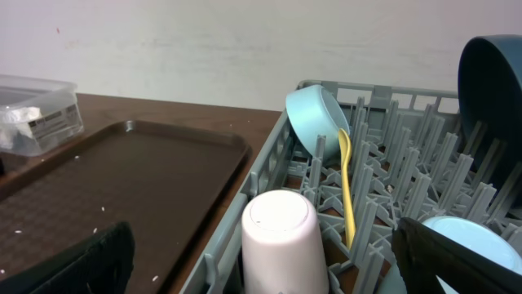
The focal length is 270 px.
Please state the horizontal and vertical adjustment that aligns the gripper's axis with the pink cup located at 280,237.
1.5 cm to the right / 5.8 cm down

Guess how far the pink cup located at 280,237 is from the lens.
17.7 cm

